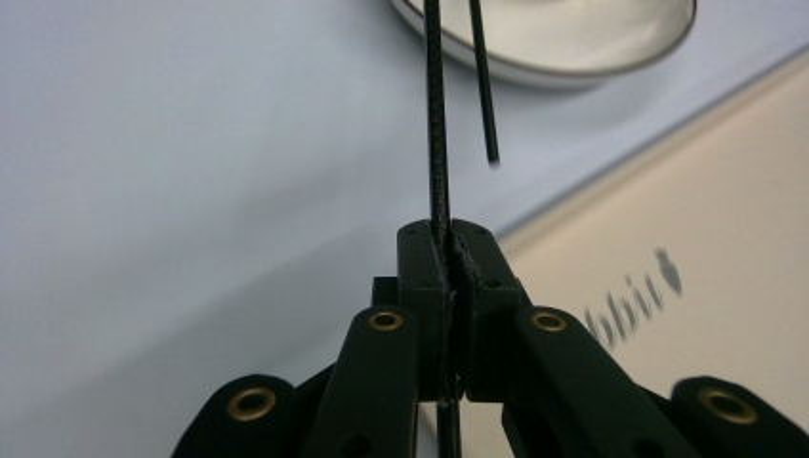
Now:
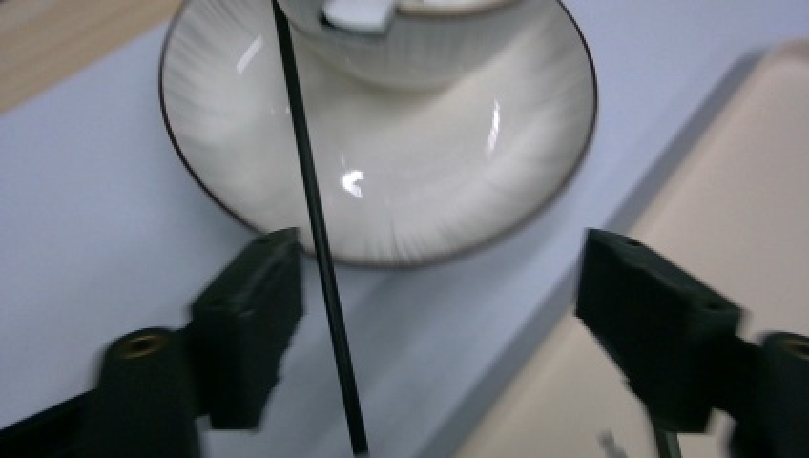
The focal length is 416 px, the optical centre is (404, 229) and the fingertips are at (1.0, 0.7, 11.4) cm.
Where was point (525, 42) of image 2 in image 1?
out of view
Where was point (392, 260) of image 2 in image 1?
[527, 60]
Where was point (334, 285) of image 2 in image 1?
[486, 70]
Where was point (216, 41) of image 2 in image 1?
out of view
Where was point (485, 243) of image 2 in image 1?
[601, 74]
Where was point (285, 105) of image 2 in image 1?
out of view
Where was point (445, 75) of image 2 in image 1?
out of view
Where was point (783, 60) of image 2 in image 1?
out of view
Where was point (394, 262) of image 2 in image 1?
[528, 62]
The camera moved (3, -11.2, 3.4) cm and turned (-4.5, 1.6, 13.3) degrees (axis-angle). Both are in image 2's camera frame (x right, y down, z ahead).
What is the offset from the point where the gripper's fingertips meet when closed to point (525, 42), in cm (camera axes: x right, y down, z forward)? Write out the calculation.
Match in image 1: out of view, so can't triangulate
Depth by eye ≈ 20.3 cm
Right of the camera = (x − centre x) × depth ÷ focal length = (525 − 404) × 20.3 ÷ 416 = 5.9 cm
Down from the camera = (y − centre y) × depth ÷ focal length = (42 − 229) × 20.3 ÷ 416 = -9.1 cm
From the fingertips = (right, down, depth) − fingertips = (5.9, -9.1, 20.3) − (1.0, 0.7, 11.4) = (4.9, -9.8, 8.9) cm
Between the fingers? no
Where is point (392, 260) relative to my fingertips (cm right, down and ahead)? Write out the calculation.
Match in image 1: (527, 60)
Lens distortion: small
With the camera's turn undone = (527, 60) rotated by (4.5, -1.6, -13.3) degrees = (472, -1)
Disparity in y = -1 − 260 = -261 px
Pixels from centre = -1 − 229 = -230 px
Depth = (focal length × move down − pixels from centre × move ahead) ÷ disparity = (416 × (-11.2) − (-230) × 3.4) ÷ (-261) = (-4659.2 − (-782)) ÷ (-261) = -3877.2 ÷ (-261) = 14.9 cm
Right of the camera = (x − centre x) × depth ÷ focal length = (392 − 404) × 14.9 ÷ 416 = -0.4 cm
Down from the camera = (y − centre y) × depth ÷ focal length = (260 − 229) × 14.9 ÷ 416 = 1.1 cm
From the fingertips = (right, down, depth) − fingertips = (-0.4, 1.1, 14.9) − (1.0, 0.7, 11.4) = (-1.4, 0.4, 3.5) cm
Between the fingers? no
